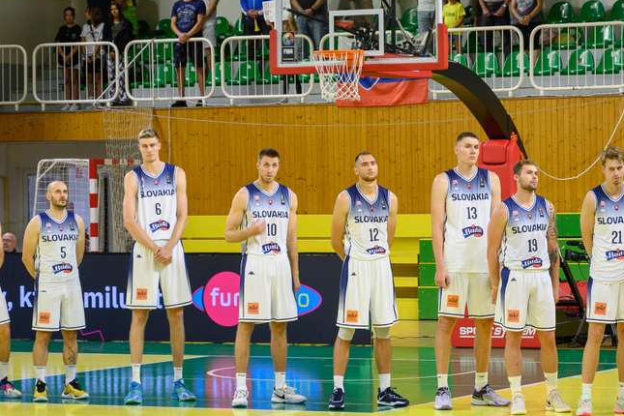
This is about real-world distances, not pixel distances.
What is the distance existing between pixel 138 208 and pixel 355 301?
2.19 metres

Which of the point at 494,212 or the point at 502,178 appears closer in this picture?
the point at 494,212

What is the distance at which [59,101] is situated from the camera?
2249 cm

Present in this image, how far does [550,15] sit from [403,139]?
380cm

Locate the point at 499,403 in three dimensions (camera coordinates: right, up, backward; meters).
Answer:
(1.62, -1.69, -11.61)

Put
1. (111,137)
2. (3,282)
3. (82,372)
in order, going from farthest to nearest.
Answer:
(111,137) → (3,282) → (82,372)

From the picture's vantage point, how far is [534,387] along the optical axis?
508 inches

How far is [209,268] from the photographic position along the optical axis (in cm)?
1762

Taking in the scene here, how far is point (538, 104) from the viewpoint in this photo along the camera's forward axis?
2019 centimetres

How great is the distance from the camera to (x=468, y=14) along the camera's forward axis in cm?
2226

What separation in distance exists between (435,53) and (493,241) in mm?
4338

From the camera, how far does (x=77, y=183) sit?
22.5m

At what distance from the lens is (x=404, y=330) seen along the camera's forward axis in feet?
63.0

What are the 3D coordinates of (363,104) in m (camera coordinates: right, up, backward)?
(0.78, 1.59, -20.62)

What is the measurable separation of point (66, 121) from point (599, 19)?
9.11m

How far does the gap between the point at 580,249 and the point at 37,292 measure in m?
8.61

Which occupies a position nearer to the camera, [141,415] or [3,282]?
[141,415]

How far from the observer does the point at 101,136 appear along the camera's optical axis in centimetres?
2263

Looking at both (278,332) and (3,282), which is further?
(3,282)

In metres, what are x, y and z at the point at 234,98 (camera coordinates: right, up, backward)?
(-1.23, 1.75, -21.55)

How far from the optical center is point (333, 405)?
11591mm

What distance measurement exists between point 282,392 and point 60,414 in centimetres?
194

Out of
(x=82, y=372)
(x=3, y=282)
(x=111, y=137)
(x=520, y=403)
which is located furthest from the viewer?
(x=111, y=137)
